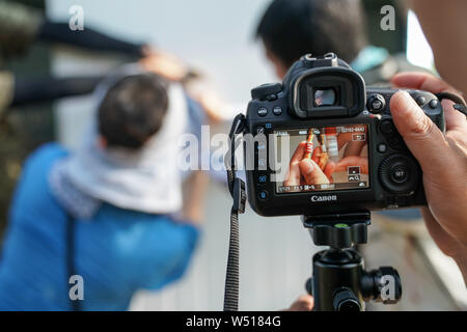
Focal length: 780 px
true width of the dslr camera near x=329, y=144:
15 centimeters.
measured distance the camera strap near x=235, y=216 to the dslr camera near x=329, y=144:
9 centimeters.
